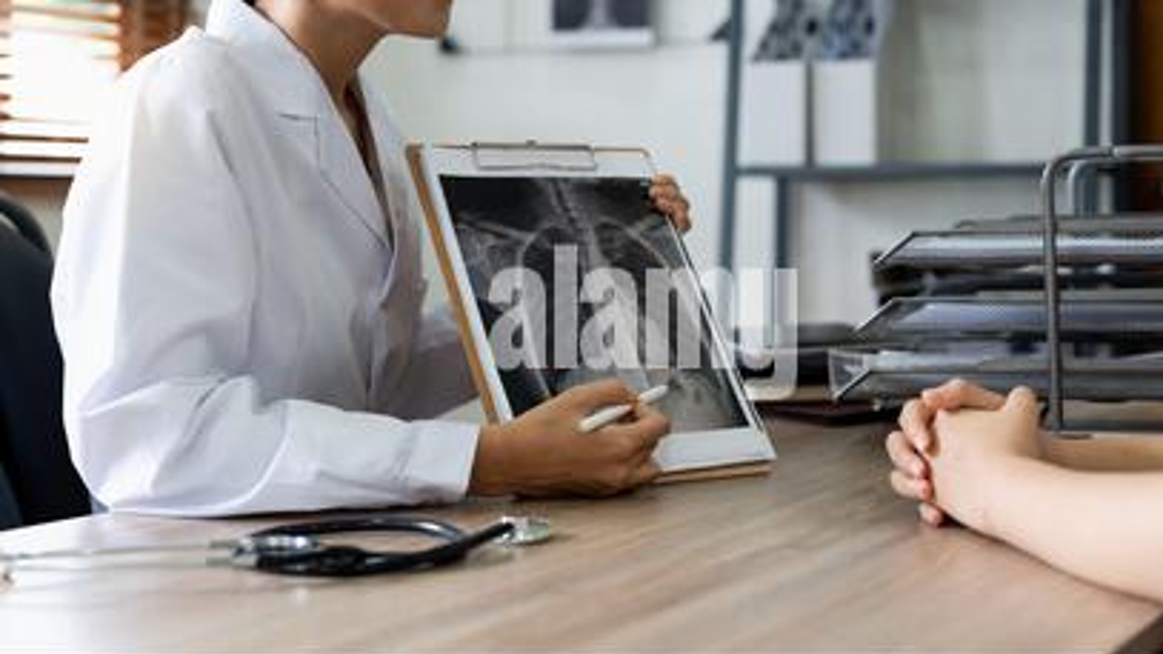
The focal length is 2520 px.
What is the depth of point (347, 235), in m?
2.063
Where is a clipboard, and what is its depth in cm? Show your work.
Location: (472, 329)
Opposite edges: (421, 144), (741, 475)
Apparent span = √((741 − 421)² + (475 − 144)²) = 460 px
Real span ≈ 36.1 cm
Distance from the camera = focal length × real span ÷ apparent span = 2520 × 36.1 ÷ 460 = 197.8 cm
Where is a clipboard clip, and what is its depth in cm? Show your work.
Location: (532, 155)
Opposite edges: (472, 155), (595, 158)
Apparent span = √((595 − 472)² + (158 − 155)²) = 123 px
Real span ≈ 9.9 cm
Distance from the camera = focal length × real span ÷ apparent span = 2520 × 9.9 ÷ 123 = 202.8 cm
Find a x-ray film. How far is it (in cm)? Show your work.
Location: (584, 292)
Opposite edges: (432, 149), (764, 461)
Apparent span = √((764 − 432)² + (461 − 149)²) = 456 px
Real span ≈ 35.7 cm
Distance from the camera = focal length × real span ÷ apparent span = 2520 × 35.7 ÷ 456 = 197.3 cm
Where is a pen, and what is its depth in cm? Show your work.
Location: (621, 409)
Opposite edges: (581, 429), (667, 389)
Apparent span = √((667 − 581)² + (429 − 389)²) = 95 px
Real span ≈ 7.0 cm
Distance from the camera = focal length × real span ÷ apparent span = 2520 × 7.0 ÷ 95 = 185.7 cm
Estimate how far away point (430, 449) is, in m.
1.822
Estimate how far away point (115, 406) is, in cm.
180.7
